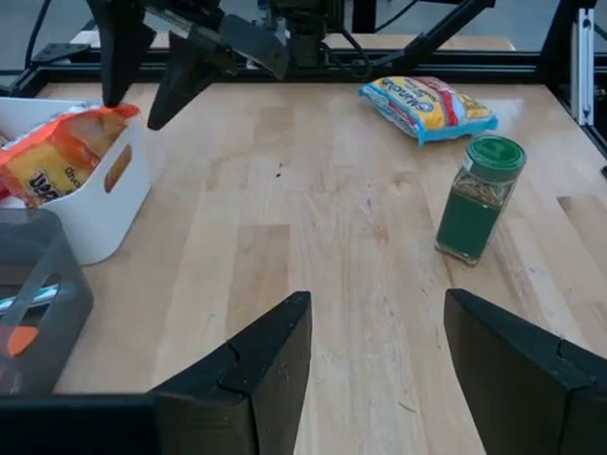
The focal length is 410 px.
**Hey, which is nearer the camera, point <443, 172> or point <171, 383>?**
Point <171, 383>

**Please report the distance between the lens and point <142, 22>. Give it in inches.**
12 inches

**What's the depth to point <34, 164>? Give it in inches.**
12 inches

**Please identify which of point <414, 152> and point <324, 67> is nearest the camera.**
Point <414, 152>

